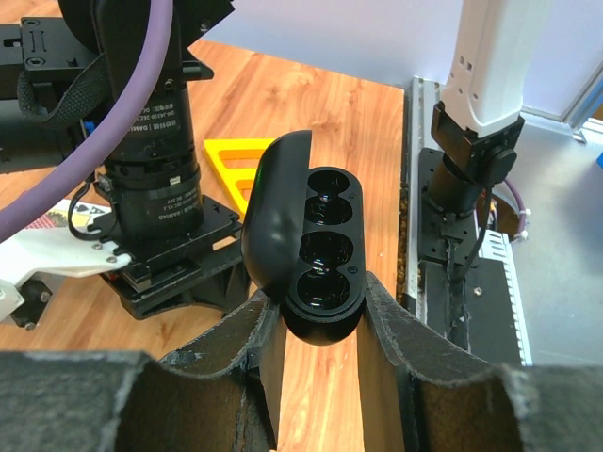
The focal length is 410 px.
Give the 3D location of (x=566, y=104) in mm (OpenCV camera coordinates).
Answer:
(469, -214, 686)

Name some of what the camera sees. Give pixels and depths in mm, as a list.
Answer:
- black charging case (321, 235): 127 mm

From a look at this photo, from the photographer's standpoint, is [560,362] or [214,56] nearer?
[560,362]

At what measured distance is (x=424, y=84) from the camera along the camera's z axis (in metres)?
0.71

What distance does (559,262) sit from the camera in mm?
479

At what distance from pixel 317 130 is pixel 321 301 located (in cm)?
48.7

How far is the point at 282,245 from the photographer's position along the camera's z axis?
4.01 inches

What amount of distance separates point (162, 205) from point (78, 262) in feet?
0.19

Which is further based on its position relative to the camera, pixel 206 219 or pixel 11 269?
pixel 206 219

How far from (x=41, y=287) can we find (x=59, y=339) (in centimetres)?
13.1

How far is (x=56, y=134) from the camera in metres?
0.22

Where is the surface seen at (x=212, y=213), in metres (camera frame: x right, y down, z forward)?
(-0.066, -0.009, 0.309)

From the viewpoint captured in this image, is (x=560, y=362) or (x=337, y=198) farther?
(x=560, y=362)

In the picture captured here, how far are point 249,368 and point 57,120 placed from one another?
196 millimetres

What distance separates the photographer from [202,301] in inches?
12.18

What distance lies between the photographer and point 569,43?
24.26 inches

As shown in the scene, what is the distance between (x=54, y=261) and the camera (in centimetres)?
23.9

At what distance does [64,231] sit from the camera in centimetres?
27.2
